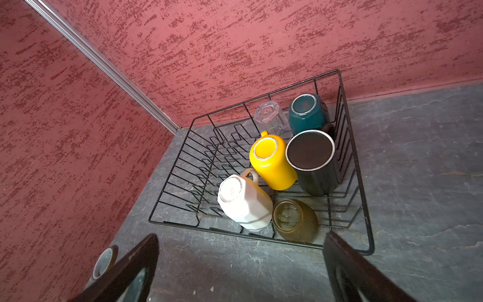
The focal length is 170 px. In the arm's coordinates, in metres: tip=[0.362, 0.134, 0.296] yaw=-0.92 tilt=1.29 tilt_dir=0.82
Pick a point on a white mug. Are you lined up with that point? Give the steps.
White mug: at (245, 202)
Spot straight below the gripper: (326, 295)
Gap right in the picture ≈ -0.071 m
Gap up in the picture ≈ 0.110 m
Picture right, in the arm's axes = (cos(yaw), sin(yaw)) = (cos(-0.92), sin(-0.92)) = (0.606, -0.796)
Picture up, in the arm's axes = (-sin(yaw), cos(yaw)) = (0.796, 0.606)
Move = gap right × picture right + gap up × picture up = -0.071 × (0.606, -0.796) + 0.110 × (0.796, 0.606) = (0.045, 0.123) m
Target = tip + move = (0.362, 0.134) + (0.045, 0.123) = (0.407, 0.257) m
Length of the move = √(0.045² + 0.123²) = 0.131 m
Lined up (within 0.02 m)? 0.131 ≥ 0.02, so no
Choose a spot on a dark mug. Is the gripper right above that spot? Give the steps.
Dark mug: at (311, 147)
Spot straight below the gripper: (326, 295)
Gap right in the picture ≈ 0.056 m (measured parallel to the ground, though from here the point appears left of the landing spot)
Gap up in the picture ≈ 0.173 m
Picture right, in the arm's axes = (cos(yaw), sin(yaw)) = (cos(-0.92), sin(-0.92)) = (0.606, -0.796)
Picture up, in the arm's axes = (-sin(yaw), cos(yaw)) = (0.796, 0.606)
Move = gap right × picture right + gap up × picture up = 0.056 × (0.606, -0.796) + 0.173 × (0.796, 0.606) = (0.172, 0.060) m
Target = tip + move = (0.362, 0.134) + (0.172, 0.060) = (0.534, 0.194) m
Length of the move = √(0.172² + 0.060²) = 0.182 m
Lined up (within 0.02 m)? 0.182 ≥ 0.02, so no
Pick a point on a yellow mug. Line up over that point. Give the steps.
Yellow mug: at (269, 161)
Spot straight below the gripper: (326, 295)
Gap right in the picture ≈ -0.020 m
Gap up in the picture ≈ 0.175 m
Picture right, in the arm's axes = (cos(yaw), sin(yaw)) = (cos(-0.92), sin(-0.92)) = (0.606, -0.796)
Picture up, in the arm's axes = (-sin(yaw), cos(yaw)) = (0.796, 0.606)
Move = gap right × picture right + gap up × picture up = -0.020 × (0.606, -0.796) + 0.175 × (0.796, 0.606) = (0.127, 0.122) m
Target = tip + move = (0.362, 0.134) + (0.127, 0.122) = (0.489, 0.256) m
Length of the move = √(0.127² + 0.122²) = 0.176 m
Lined up to begin with (within 0.02 m)? 0.176 ≥ 0.02, so no
